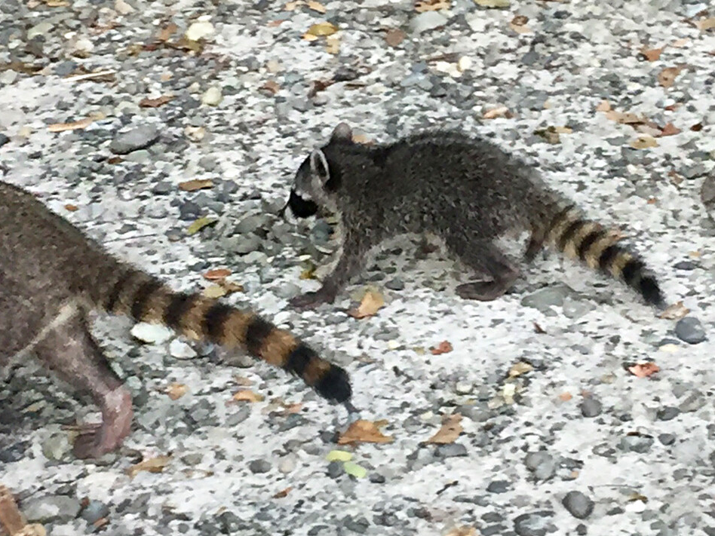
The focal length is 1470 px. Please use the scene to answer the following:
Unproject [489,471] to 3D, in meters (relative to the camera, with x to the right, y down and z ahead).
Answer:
(0.36, 0.55, 3.94)

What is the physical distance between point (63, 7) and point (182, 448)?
280 centimetres

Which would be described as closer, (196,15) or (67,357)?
(67,357)

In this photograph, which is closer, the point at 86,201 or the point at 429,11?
the point at 86,201

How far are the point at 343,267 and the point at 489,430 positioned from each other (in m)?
0.79

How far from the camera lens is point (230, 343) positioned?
375 cm

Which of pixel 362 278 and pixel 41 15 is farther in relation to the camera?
pixel 41 15

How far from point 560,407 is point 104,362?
1.26 metres

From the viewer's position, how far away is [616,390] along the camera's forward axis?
4170mm

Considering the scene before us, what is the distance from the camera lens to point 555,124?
5.37 m

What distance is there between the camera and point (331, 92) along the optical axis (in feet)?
18.6

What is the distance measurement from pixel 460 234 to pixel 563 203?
34 centimetres

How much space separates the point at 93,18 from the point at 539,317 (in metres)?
2.66

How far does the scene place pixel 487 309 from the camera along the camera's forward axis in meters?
4.51

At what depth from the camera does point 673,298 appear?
4.50 m

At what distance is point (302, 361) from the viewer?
3.69 m

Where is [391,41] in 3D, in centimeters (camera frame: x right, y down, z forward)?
(14, -91, 591)

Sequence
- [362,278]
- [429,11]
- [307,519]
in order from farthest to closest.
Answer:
[429,11]
[362,278]
[307,519]

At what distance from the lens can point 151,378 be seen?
434cm

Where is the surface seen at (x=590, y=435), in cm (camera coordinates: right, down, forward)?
(64, 46, 403)

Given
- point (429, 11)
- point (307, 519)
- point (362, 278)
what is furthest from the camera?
point (429, 11)

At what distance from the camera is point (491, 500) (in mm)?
3851

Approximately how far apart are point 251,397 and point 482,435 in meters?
0.68
